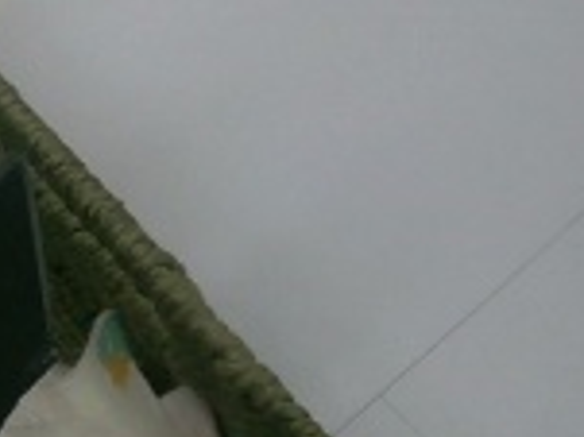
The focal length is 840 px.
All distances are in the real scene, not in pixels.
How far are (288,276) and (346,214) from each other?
34mm

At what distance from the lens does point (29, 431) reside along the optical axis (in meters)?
0.220

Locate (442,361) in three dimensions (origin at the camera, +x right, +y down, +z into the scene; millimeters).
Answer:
(51, 48, 277)

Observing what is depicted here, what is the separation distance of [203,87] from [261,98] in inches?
0.95

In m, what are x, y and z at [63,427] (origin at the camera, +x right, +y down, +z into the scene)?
(-0.061, 0.056, 0.226)

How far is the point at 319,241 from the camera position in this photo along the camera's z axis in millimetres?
304

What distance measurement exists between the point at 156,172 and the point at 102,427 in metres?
0.119

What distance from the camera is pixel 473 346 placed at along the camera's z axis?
280 mm

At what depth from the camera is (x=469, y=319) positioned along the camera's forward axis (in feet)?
0.939

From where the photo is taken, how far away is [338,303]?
290 millimetres

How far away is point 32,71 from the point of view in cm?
34.9

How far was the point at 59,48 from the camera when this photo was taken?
0.356 metres

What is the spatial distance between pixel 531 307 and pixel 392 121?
9.4 cm

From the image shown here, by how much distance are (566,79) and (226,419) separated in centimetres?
22.7

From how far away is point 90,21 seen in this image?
36.4cm

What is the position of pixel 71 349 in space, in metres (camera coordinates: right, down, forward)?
(-0.071, 0.043, 0.274)

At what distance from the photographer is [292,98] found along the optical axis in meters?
0.340
